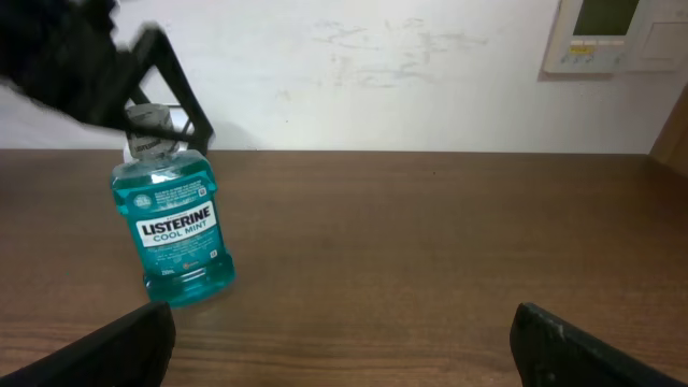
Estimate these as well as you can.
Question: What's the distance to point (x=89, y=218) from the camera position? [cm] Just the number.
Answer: 43.5

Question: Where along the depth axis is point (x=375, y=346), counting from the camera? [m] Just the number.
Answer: 0.279

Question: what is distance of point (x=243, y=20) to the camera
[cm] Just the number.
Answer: 53.5

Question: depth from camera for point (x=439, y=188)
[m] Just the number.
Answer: 0.516

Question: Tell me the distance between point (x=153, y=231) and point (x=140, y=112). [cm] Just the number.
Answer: 9.1

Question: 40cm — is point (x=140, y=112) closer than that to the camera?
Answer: yes

